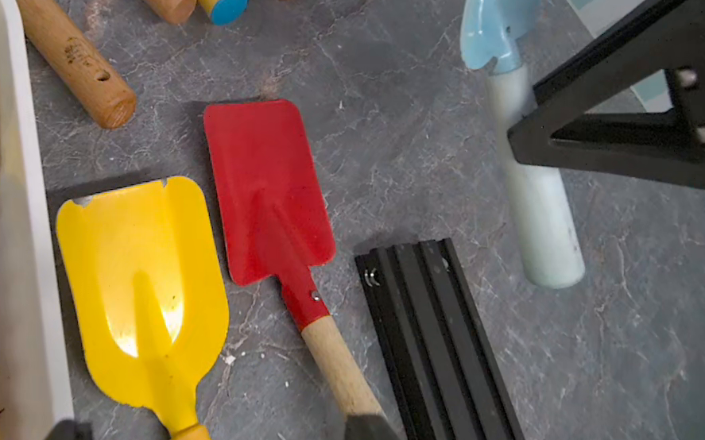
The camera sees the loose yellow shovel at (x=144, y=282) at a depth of 22 centimeters.
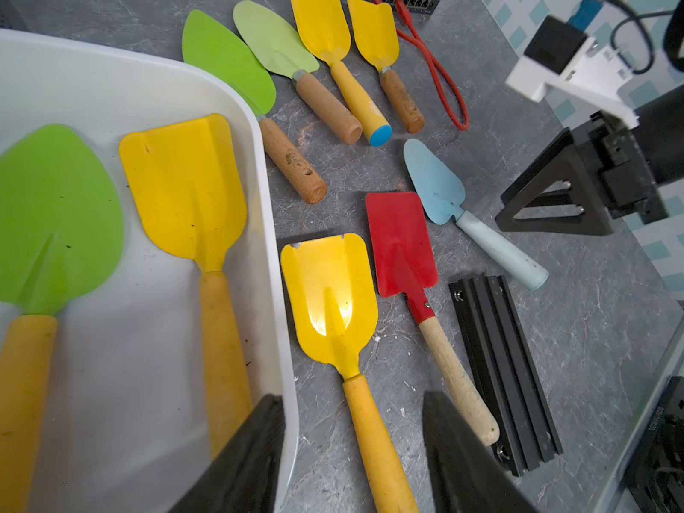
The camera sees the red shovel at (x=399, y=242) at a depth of 27 centimeters.
